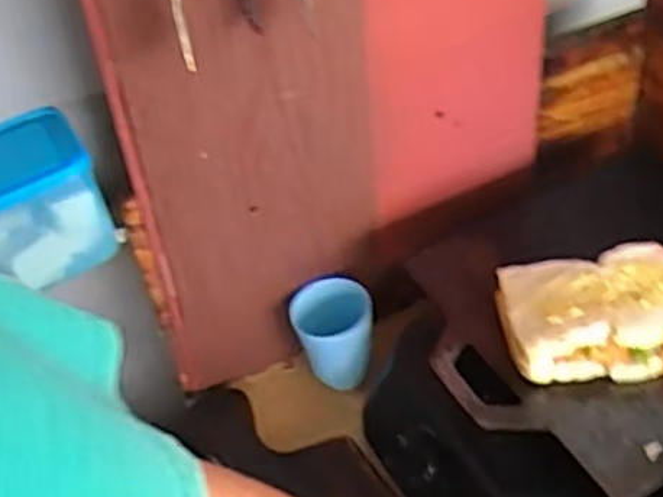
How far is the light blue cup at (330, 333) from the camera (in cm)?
91.0
